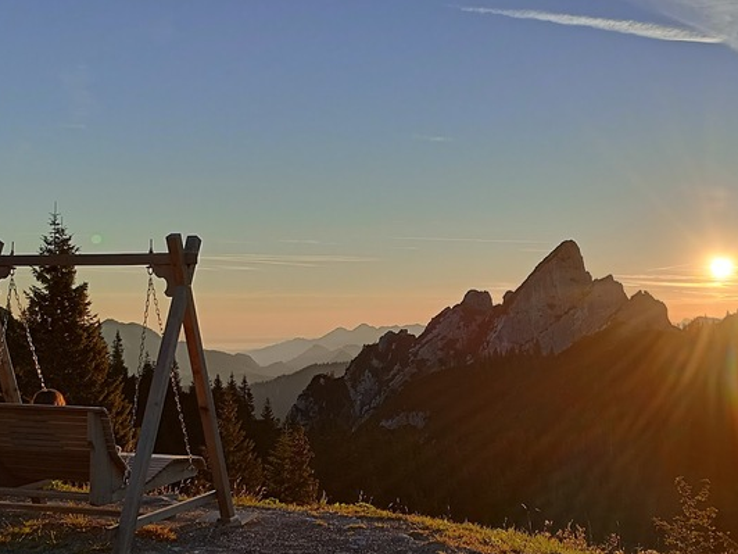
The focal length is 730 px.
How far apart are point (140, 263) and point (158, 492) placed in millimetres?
5844

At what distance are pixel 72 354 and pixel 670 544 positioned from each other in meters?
31.0

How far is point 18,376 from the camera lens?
36.9 meters

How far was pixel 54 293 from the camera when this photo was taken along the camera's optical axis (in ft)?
117

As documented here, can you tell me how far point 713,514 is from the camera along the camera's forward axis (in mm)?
10432

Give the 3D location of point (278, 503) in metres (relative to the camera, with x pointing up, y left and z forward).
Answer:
(-3.76, 1.50, 12.26)

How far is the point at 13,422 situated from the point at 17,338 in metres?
30.3

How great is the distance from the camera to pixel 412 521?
10586 mm

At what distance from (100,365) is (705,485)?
32.3 m

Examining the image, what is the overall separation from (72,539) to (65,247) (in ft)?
105

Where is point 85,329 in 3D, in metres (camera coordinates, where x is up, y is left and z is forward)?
(-2.57, 13.78, 36.45)

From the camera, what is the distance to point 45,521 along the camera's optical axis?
385 inches

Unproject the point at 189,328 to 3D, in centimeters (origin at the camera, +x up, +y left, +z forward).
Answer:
(-65, 227, 942)

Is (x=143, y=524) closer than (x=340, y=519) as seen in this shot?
Yes

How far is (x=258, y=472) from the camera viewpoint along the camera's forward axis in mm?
55383

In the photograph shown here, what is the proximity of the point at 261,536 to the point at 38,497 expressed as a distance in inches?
121

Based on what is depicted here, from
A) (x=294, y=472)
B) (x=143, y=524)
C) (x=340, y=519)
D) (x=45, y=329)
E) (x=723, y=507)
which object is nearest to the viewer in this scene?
(x=143, y=524)

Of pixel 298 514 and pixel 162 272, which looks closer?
pixel 162 272

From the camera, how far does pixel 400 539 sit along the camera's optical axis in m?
9.25

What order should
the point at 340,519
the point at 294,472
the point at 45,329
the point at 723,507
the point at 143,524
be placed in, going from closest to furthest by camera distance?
the point at 143,524 < the point at 340,519 < the point at 45,329 < the point at 294,472 < the point at 723,507

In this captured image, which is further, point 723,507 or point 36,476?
point 723,507

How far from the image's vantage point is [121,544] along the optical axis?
7819 millimetres

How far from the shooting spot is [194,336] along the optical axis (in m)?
9.54
